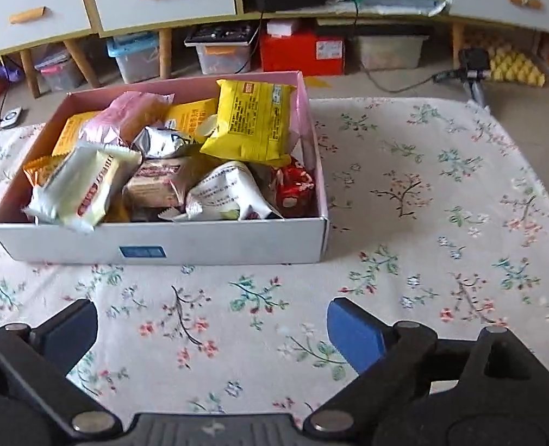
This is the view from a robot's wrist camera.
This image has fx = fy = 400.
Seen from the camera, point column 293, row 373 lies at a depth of 9.1 inches.
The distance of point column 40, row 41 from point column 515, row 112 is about 53.3 inches.
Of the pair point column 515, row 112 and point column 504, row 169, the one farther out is point column 515, row 112.
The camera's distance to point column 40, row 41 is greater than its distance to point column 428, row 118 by 20.3 inches.
